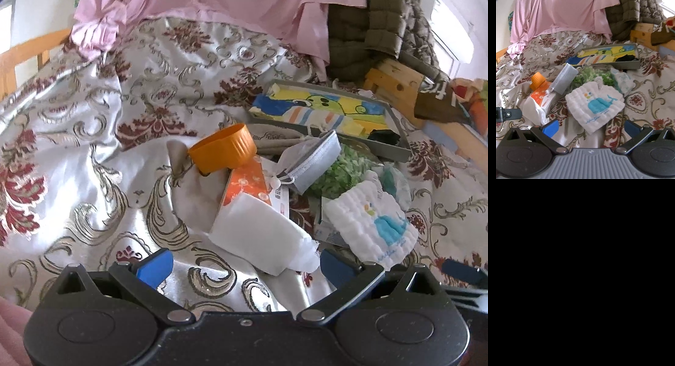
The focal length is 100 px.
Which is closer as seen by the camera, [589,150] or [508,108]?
[589,150]

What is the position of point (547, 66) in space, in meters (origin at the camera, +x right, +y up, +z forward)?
(-0.231, 0.145, 0.587)

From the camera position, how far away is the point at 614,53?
539 mm

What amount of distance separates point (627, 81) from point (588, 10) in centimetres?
103.5

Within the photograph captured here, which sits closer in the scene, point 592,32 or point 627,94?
point 627,94

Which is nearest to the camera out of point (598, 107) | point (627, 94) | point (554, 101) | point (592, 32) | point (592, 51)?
point (598, 107)

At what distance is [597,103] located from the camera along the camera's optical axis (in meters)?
0.232

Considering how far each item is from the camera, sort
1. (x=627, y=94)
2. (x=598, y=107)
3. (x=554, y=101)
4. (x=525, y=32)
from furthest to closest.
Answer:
(x=525, y=32), (x=554, y=101), (x=627, y=94), (x=598, y=107)

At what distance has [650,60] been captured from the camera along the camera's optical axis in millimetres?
349

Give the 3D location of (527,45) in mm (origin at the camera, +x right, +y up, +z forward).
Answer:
(-555, 424, 789)

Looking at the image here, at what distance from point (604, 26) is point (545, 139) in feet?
2.879

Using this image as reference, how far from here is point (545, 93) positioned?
0.301 m

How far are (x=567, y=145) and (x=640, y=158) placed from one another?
7.71 inches

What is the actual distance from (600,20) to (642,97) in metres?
0.756

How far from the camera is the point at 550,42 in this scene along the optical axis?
69.7cm

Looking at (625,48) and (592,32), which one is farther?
(592,32)

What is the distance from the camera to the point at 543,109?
25.3cm

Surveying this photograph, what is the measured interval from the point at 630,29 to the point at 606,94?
2.324ft

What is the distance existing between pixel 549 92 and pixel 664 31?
1.929 ft

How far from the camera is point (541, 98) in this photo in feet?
0.924

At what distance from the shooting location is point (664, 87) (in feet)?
0.786

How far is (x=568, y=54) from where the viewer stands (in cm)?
62.1

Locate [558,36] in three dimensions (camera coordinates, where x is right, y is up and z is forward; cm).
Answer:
(-22.7, 43.1, 72.8)
